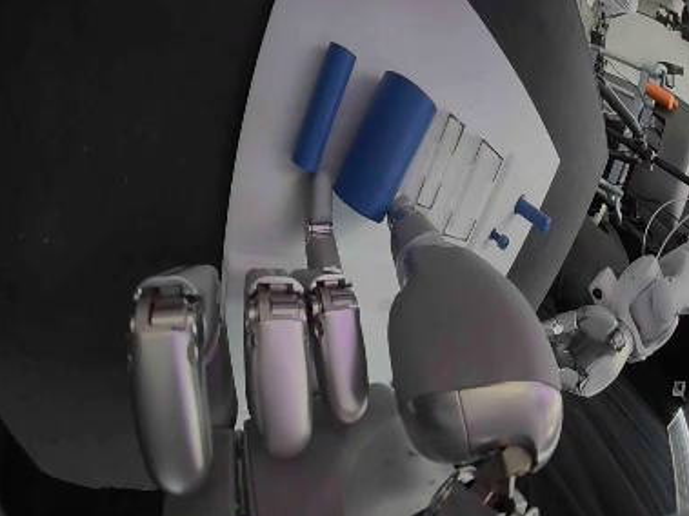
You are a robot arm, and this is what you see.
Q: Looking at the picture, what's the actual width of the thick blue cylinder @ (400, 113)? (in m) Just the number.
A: 0.03
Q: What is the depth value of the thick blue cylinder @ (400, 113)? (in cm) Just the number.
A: 11
